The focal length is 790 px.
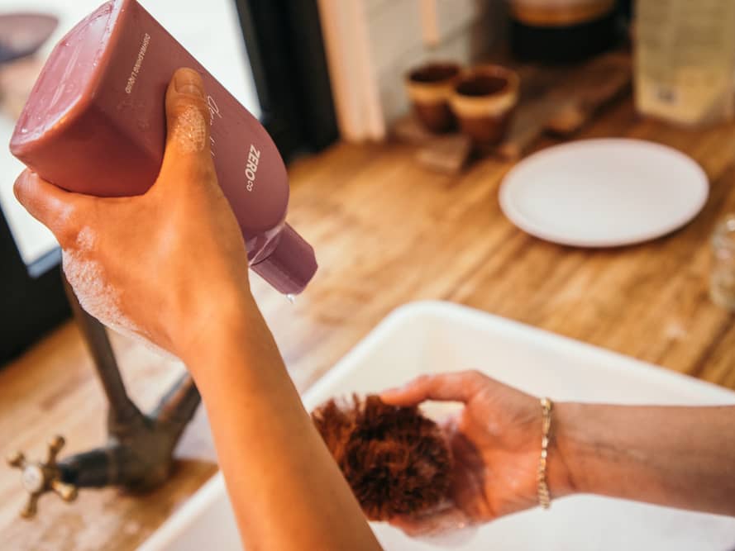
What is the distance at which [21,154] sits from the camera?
398mm

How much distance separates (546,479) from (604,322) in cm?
28

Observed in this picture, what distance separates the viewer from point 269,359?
0.39 meters

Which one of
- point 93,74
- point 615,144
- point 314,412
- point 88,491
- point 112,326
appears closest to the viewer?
point 93,74

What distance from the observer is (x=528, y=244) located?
1.03m

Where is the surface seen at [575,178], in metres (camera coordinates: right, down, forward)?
(0.30, -0.14, 1.12)

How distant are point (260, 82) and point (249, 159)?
2.65 ft

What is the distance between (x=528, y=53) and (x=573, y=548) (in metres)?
1.00

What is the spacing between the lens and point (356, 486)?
1.99 feet

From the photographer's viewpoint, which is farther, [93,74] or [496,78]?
[496,78]

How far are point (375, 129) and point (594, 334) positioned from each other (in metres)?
0.60

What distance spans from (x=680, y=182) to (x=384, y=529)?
0.65 metres

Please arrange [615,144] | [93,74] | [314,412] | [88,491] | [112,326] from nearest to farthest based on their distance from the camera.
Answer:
[93,74] → [112,326] → [314,412] → [88,491] → [615,144]

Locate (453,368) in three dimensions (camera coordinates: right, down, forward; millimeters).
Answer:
(95, 103, 867)

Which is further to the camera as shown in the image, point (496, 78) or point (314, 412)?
point (496, 78)

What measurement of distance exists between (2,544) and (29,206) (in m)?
0.44

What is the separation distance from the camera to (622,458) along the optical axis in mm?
646

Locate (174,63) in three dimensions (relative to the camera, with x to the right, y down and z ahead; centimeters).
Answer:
(-11, -12, 44)

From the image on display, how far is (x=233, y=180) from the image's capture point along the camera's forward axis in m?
0.45

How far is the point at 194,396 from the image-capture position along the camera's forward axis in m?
0.78

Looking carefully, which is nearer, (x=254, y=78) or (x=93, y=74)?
(x=93, y=74)

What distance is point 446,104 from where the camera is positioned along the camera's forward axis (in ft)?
4.03

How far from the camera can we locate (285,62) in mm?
1252
